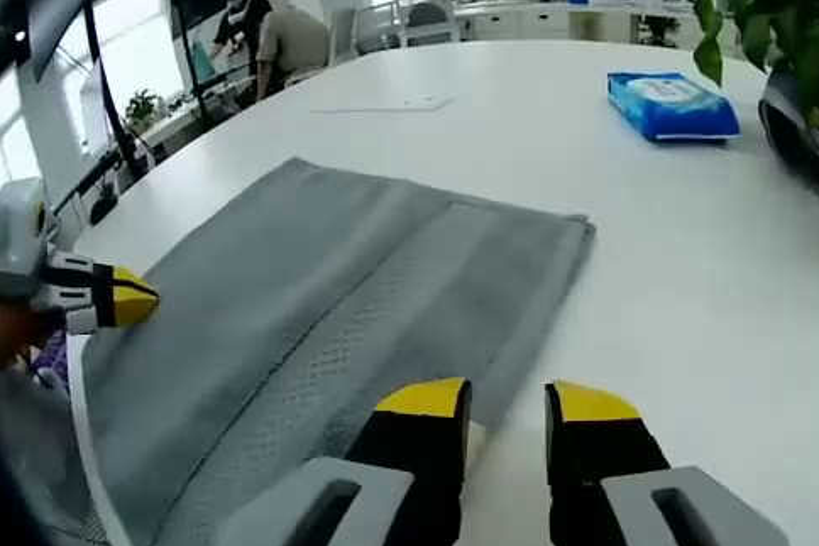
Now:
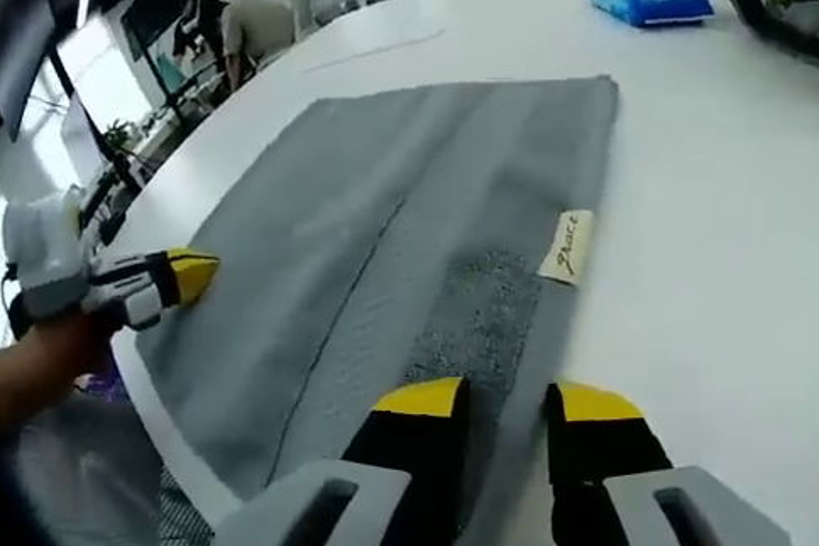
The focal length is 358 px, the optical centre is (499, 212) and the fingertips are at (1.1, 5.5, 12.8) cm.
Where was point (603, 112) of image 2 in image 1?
[567, 260]
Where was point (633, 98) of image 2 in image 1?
[615, 233]
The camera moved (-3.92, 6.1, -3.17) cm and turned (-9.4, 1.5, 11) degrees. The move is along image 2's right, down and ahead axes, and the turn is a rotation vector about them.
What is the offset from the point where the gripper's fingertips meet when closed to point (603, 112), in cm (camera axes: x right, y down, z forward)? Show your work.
Same point in image 1: (567, 260)
Lens distortion: too large to triangulate
Estimated depth ≈ 23.9 cm
Right of the camera ≈ 7.3 cm
Down from the camera ≈ -7.1 cm
Offset = (right, down, depth) − fingertips = (7.3, -7.1, 23.9) − (1.1, 5.5, 12.8) = (6.2, -12.6, 11.1) cm
Would closing now pinch that exact spot? no
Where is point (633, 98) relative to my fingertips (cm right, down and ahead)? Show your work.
Same point in image 1: (615, 233)
Lens distortion: too large to triangulate
Estimated depth ≈ 24.7 cm
Right of the camera ≈ 10.1 cm
Down from the camera ≈ -8.6 cm
Offset = (right, down, depth) − fingertips = (10.1, -8.6, 24.7) − (1.1, 5.5, 12.8) = (9.0, -14.1, 11.9) cm
Would closing now pinch that exact spot? no
